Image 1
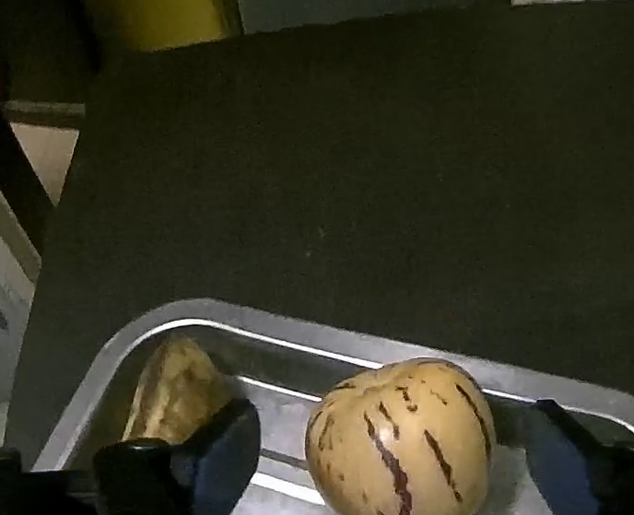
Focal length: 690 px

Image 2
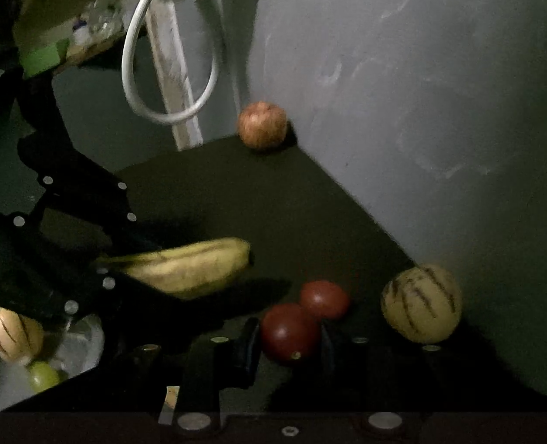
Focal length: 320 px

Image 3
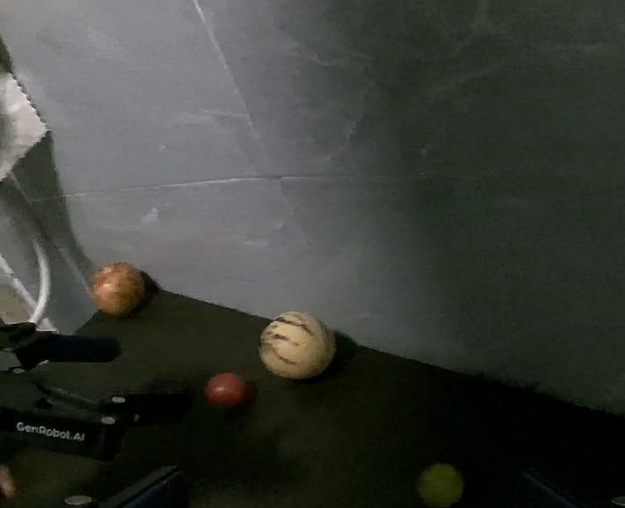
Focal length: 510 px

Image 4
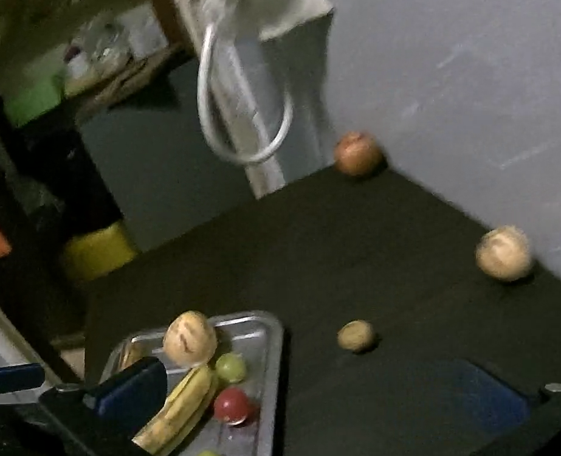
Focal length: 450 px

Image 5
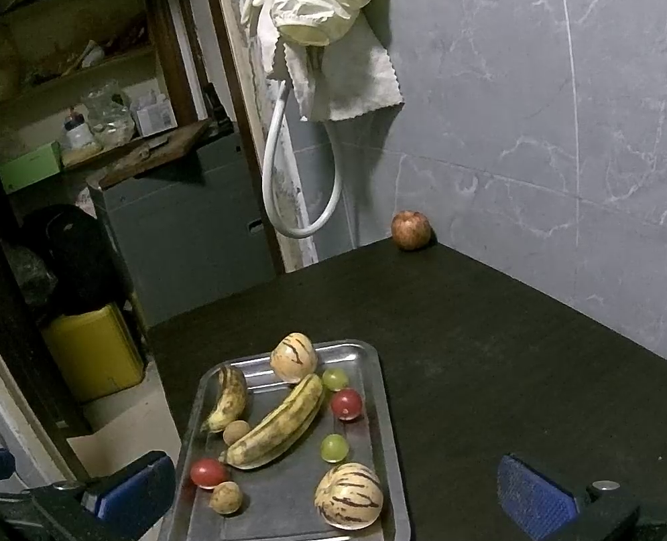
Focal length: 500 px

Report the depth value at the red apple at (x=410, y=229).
It's about 799 millimetres away.
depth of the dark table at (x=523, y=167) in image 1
The dark table at (x=523, y=167) in image 1 sits about 291 millimetres away.
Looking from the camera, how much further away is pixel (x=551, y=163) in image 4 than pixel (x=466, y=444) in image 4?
Roughly 49 millimetres farther from the camera.
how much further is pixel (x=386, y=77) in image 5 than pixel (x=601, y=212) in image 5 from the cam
The gap is 265 millimetres.
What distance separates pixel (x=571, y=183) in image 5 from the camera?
Its depth is about 533 millimetres.
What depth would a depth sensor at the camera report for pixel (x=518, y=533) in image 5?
Maybe 329 millimetres.
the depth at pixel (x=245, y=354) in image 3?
437 millimetres from the camera.
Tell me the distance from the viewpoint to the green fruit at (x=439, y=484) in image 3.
243 millimetres from the camera.
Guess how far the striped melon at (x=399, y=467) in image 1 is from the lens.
Estimated at 164 millimetres.
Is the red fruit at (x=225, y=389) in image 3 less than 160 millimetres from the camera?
no
